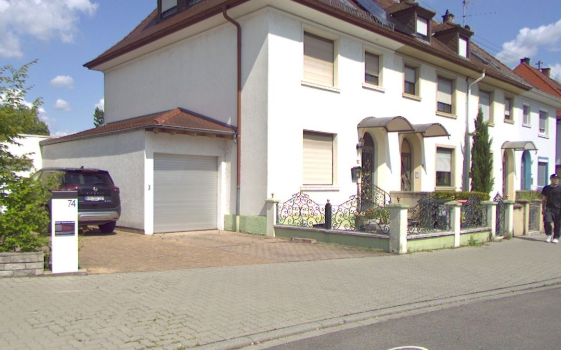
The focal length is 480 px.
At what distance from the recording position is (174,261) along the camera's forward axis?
8.21 meters

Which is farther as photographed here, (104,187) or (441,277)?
(104,187)

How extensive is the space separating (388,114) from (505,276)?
9.47 m

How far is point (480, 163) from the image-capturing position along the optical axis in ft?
70.8

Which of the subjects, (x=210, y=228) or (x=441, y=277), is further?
(x=210, y=228)

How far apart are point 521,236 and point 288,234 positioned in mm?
6786

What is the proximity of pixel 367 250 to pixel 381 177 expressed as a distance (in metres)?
7.07

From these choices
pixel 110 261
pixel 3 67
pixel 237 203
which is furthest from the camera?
pixel 237 203

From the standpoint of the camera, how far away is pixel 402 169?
59.5ft

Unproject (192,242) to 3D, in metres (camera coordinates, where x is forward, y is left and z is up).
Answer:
(10.77, 2.02, -1.49)

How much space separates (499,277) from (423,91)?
38.9 ft

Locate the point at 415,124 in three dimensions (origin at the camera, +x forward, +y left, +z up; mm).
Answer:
(18592, -4868, 1768)

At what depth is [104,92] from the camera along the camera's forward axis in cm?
1930

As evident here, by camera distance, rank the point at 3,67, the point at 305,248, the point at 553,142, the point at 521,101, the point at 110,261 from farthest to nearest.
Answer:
the point at 553,142 > the point at 521,101 > the point at 305,248 > the point at 110,261 > the point at 3,67

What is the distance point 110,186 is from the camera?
37.8ft

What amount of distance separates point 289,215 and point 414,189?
7614 millimetres

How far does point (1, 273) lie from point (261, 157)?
7.97m

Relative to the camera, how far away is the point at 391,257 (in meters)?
9.75

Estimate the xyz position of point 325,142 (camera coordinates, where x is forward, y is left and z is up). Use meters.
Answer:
(15.13, -1.35, 0.95)

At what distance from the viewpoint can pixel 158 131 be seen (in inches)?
471

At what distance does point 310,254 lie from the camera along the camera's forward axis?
973 centimetres

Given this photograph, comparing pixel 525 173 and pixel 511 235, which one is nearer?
pixel 511 235

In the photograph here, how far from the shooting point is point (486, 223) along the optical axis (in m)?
13.6
